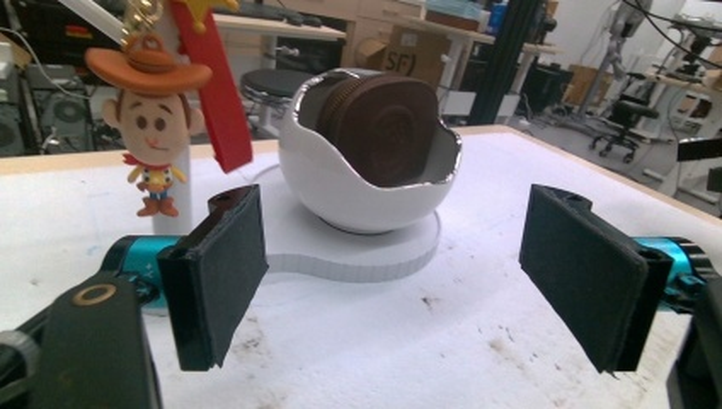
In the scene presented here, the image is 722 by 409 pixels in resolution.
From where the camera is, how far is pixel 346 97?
241 mm

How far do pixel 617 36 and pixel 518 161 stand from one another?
3997 millimetres

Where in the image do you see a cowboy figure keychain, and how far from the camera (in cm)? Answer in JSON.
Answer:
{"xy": [154, 128], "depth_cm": 15.3}

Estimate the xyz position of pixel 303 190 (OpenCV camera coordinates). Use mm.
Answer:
(-39, -10, 252)

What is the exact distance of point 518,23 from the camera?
49.83 inches

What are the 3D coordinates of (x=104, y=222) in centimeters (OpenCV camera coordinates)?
(-18.1, 1.3, 25.8)

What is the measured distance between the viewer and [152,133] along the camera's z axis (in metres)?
0.154

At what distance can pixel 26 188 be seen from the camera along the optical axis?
10.76 inches

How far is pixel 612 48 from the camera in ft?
11.726

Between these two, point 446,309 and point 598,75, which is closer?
point 446,309

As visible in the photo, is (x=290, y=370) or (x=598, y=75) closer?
(x=290, y=370)

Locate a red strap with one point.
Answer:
[212,86]

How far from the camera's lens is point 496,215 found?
388mm

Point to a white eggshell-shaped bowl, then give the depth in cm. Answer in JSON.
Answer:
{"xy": [363, 203], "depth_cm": 23.9}

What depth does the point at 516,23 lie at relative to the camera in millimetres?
1268

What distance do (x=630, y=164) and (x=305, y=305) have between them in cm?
377.6

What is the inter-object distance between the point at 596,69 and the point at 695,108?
3.474ft

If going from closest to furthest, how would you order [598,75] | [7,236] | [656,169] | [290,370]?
1. [290,370]
2. [7,236]
3. [656,169]
4. [598,75]

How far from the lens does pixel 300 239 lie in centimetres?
26.5

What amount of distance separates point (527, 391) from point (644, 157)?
12.630 feet
